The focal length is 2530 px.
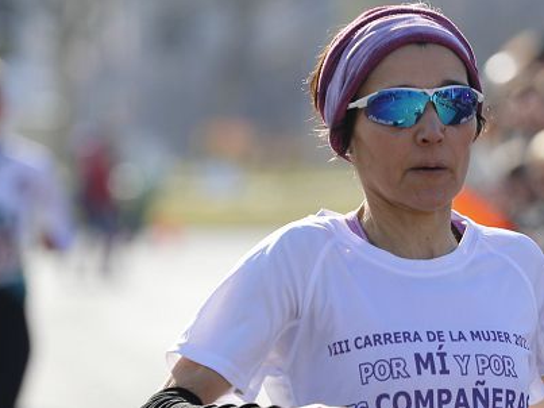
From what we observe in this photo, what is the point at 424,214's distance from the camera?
13.8ft

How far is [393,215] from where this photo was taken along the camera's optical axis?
165 inches

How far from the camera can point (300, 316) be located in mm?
4154

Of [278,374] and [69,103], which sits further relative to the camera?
[69,103]

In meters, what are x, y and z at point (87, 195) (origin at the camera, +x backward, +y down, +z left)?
(-39.19, -0.13, 2.84)

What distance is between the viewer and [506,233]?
434 cm

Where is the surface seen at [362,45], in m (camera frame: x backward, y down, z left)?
(-4.15, -0.26, -0.15)

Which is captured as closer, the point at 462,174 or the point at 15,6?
the point at 462,174

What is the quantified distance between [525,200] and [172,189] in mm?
62935

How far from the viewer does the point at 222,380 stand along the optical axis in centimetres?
408

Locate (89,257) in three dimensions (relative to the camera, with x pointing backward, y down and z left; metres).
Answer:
(-43.62, 0.92, 3.12)

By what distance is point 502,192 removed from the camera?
42.9ft

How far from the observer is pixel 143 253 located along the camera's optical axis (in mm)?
47461

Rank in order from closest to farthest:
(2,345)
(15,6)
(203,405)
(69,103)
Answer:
(203,405) → (2,345) → (15,6) → (69,103)

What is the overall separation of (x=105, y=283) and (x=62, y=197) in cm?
2565

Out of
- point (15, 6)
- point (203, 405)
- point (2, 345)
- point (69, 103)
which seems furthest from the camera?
point (69, 103)

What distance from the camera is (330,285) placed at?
414 cm

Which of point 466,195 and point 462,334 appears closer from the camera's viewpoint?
point 462,334

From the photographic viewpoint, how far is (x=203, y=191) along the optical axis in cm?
7376

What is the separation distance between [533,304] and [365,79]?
0.50 m

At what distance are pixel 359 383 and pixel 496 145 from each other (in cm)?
1077

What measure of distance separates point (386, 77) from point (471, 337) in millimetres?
446

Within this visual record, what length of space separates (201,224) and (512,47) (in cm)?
4586
